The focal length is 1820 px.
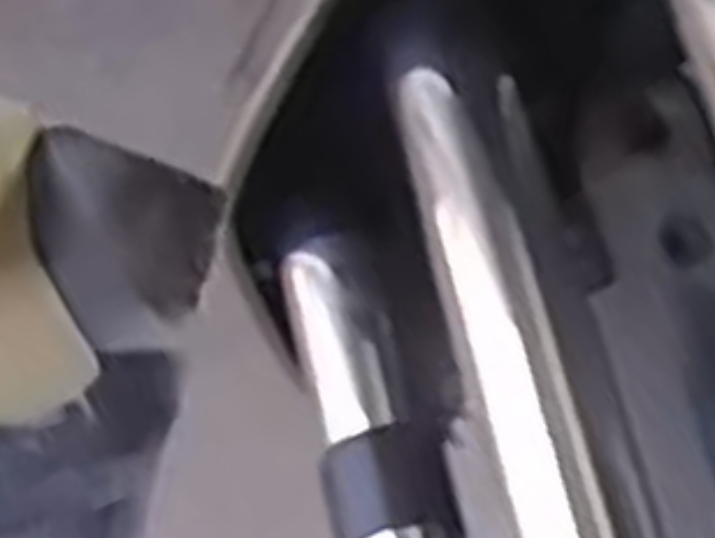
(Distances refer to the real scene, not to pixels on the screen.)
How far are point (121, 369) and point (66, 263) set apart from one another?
0.069ft

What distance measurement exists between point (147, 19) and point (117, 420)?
1566mm

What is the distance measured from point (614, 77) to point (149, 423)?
57.9 cm

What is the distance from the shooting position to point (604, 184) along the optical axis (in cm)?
84.5

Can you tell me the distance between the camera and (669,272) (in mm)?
864

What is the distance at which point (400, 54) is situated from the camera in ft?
2.363

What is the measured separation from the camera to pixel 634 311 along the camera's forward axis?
85.2 centimetres

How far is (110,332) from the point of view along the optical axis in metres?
0.298

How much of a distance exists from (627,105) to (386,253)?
15.9 cm

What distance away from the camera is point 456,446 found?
74.9 cm

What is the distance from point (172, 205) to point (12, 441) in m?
0.054

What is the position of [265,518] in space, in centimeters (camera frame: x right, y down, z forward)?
(-7.1, 19.4, 141.5)

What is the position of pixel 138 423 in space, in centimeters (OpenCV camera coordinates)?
(-3.7, 2.6, 30.4)

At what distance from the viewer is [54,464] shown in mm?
311

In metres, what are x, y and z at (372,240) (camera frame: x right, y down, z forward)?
(0.006, -0.012, 0.779)

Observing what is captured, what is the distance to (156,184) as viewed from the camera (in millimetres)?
287

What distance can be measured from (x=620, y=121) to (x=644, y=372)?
11.8 cm

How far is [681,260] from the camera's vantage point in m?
0.866
